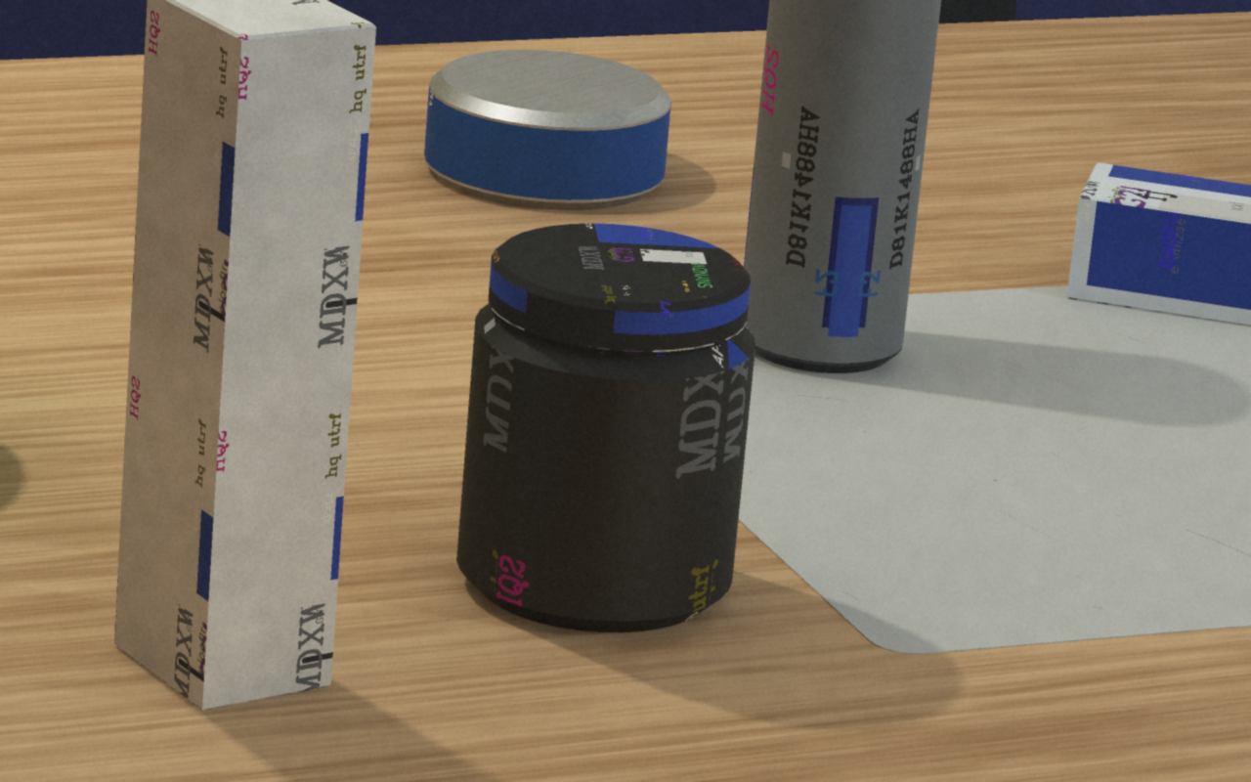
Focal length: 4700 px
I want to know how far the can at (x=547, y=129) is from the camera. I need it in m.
Roughly 1.61 metres
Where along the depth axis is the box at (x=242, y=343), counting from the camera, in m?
Roughly 1.17 metres
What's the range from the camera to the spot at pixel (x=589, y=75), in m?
Roughly 1.66 metres
